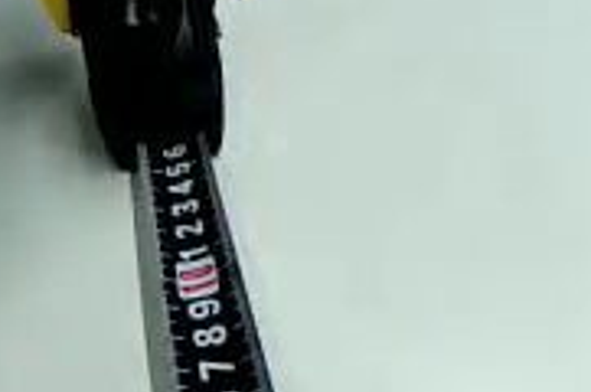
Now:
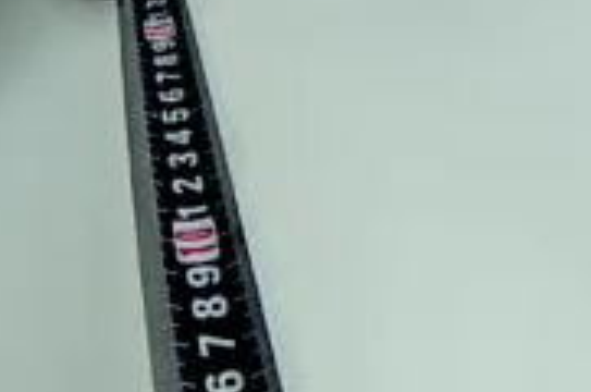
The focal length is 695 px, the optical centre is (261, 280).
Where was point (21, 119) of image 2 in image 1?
[17, 313]
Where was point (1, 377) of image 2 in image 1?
out of view
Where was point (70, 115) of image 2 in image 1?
[76, 316]
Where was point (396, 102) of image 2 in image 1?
[470, 318]
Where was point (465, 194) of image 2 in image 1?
out of view
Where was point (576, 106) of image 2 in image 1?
out of view
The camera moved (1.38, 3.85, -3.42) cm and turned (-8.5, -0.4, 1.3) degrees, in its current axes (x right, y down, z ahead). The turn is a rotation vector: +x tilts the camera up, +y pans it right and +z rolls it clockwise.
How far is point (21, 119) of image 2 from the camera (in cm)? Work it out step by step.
Same point in image 1: (17, 313)
Lens distortion: too large to triangulate
Depth ≈ 22.6 cm
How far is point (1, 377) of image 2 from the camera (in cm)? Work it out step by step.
Same point in image 1: out of view, so can't triangulate
Depth ≈ 16.7 cm
